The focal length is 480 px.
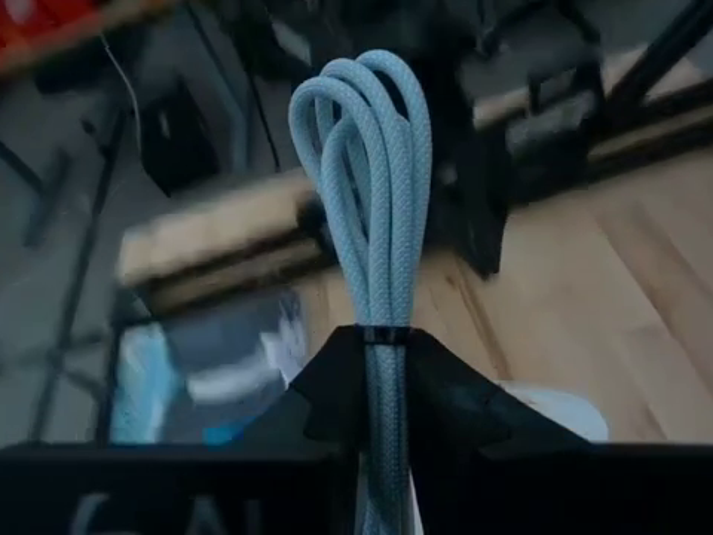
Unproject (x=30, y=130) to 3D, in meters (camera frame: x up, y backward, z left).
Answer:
(0.930, -3.168, 2.209)

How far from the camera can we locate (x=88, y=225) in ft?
7.621

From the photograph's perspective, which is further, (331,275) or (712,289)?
(331,275)

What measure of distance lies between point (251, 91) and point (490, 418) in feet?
8.863

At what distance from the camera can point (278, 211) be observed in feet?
2.019

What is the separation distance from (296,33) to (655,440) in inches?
17.41

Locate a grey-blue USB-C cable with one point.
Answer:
(366, 177)

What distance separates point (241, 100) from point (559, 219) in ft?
7.560

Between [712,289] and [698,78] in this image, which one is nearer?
[712,289]

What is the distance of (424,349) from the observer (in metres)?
0.092

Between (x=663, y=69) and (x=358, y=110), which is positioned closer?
(x=358, y=110)

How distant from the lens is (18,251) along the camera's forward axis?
7.722 feet

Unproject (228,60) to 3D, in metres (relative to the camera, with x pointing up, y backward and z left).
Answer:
(0.967, -2.229, 0.602)

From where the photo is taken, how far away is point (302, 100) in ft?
0.367

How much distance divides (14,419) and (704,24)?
2.148 m

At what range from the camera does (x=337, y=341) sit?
0.317 feet

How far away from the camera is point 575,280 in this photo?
0.448 metres

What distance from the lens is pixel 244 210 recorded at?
0.641 metres
